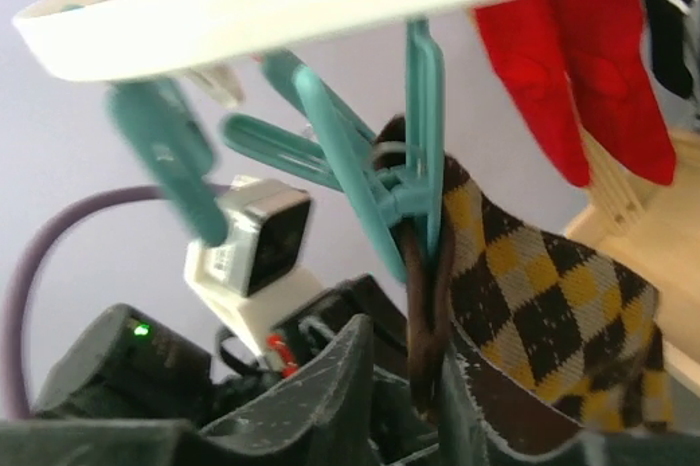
<question>What distance lies between the teal plastic clip at (423, 129) and the tips of the gripper, in metres?</question>
<answer>About 0.055 meters</answer>
